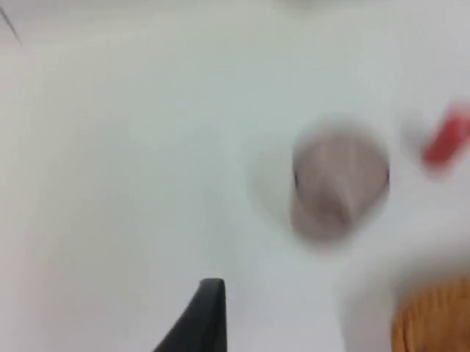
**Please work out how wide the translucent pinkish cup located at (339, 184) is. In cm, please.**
6.8 cm

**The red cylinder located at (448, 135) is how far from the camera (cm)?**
39.8 cm

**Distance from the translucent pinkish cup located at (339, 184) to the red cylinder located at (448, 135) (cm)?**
11.9 cm

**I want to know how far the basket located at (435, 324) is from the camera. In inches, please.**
13.9 in

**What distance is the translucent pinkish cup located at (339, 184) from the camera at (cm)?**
35.9 cm

